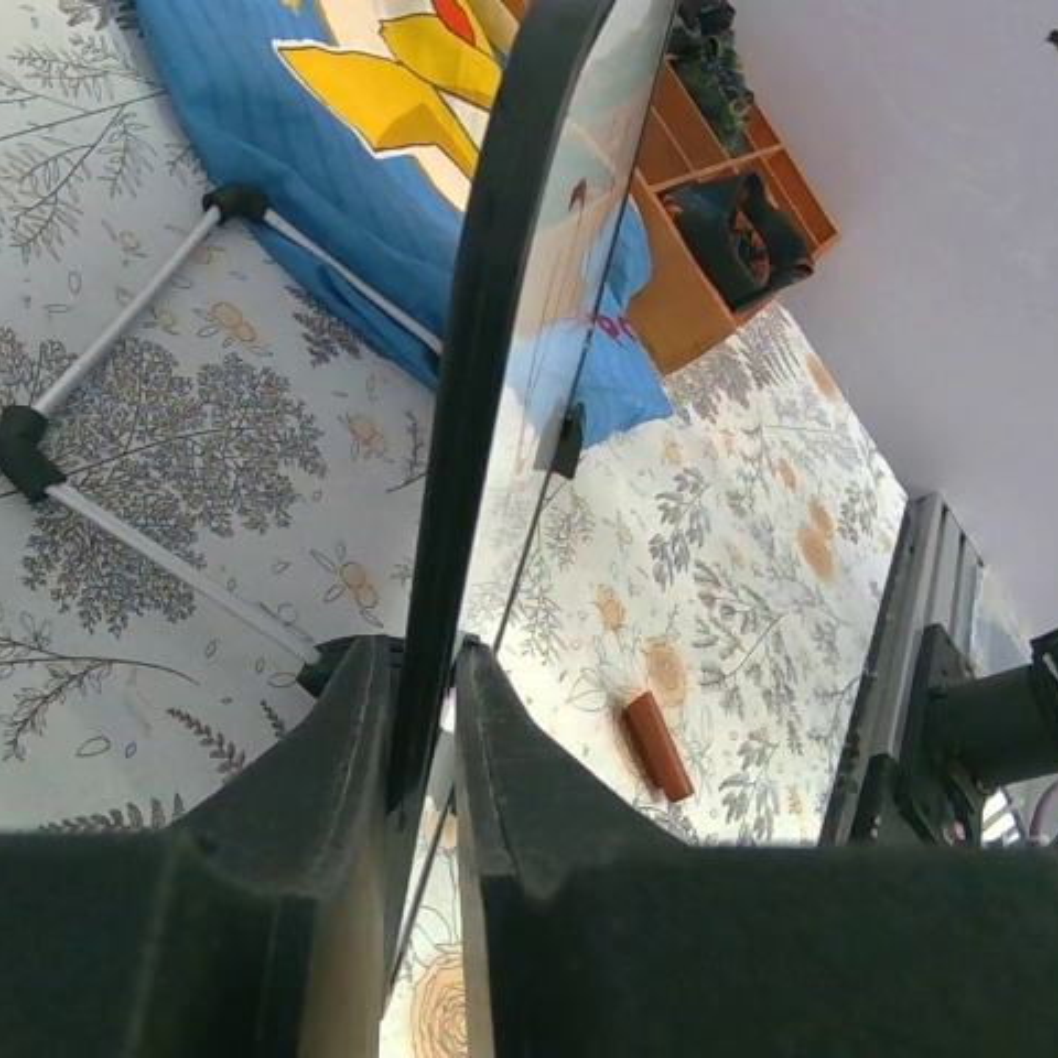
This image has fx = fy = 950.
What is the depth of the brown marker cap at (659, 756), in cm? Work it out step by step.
Physical size ≈ 4.2 cm
Edge pixels: (635, 699), (679, 800)
Size in pixels = sqrt((679 - 635)^2 + (800 - 699)^2) = 110 px
Depth = focal length * physical size / size in pixels = 950 * 4.2 / 110 = 36.3 cm
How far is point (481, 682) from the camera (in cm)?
11.9
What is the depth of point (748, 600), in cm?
48.8
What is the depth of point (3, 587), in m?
0.224
